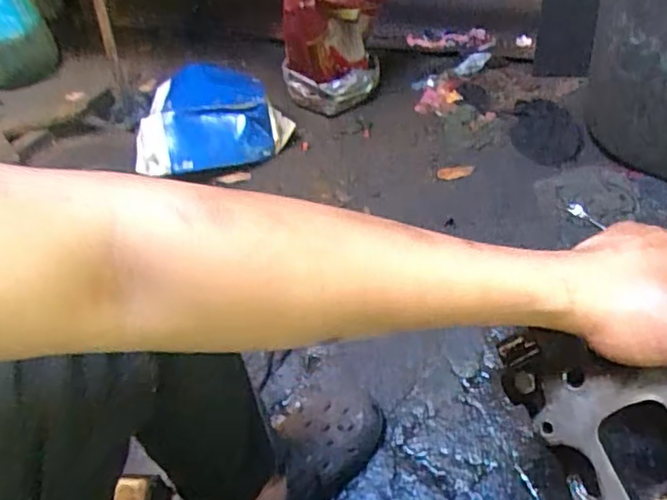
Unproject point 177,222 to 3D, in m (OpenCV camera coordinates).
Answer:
(-0.069, -0.013, 0.272)

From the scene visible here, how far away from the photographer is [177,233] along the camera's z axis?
270 mm

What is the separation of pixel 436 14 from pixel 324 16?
1.628 ft

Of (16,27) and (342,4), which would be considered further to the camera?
(16,27)

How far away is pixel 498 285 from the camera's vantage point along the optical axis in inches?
12.37

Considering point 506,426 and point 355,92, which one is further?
point 355,92

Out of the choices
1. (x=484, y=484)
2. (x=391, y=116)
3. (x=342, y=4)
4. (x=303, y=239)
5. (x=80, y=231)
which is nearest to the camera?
(x=80, y=231)

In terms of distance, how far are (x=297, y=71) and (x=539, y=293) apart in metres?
1.068

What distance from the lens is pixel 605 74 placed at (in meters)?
1.055

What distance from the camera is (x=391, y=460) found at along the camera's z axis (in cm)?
80.6

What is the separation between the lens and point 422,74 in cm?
143.4

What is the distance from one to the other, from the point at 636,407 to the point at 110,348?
11.44 inches

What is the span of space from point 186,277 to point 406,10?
1.462 metres

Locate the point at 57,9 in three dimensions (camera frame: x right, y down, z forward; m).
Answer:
(-0.942, -0.832, 2.050)

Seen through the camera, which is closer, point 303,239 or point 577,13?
point 303,239

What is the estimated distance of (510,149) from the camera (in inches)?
47.54

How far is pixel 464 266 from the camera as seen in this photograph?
0.313 m

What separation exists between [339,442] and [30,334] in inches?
22.53

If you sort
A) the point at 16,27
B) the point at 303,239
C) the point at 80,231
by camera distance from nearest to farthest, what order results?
the point at 80,231, the point at 303,239, the point at 16,27

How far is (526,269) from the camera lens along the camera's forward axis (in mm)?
318

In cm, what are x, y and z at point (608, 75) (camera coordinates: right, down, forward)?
(51.7, -32.7, 104.3)

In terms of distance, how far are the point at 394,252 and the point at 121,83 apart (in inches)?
56.51

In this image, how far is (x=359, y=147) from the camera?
1259 millimetres
